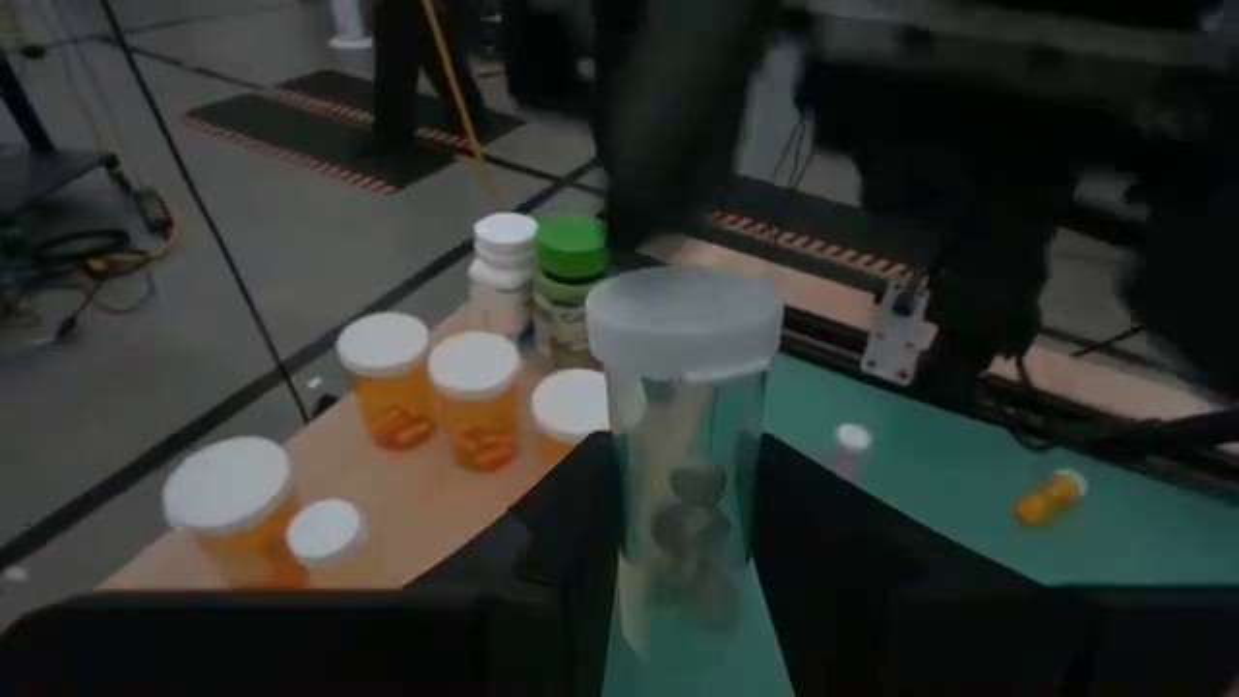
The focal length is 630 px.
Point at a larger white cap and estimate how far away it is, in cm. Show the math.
Pixel: (682, 320)
Endpoints: (587, 323), (781, 323)
Apparent size = 781 - 587 = 194 px
Real size ≈ 2.7 cm
Distance from the camera = focal length × real size / apparent size = 630 × 2.7 / 194 = 8.8 cm
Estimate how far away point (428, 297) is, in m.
2.090
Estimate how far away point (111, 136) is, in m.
2.755
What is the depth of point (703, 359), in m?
0.083
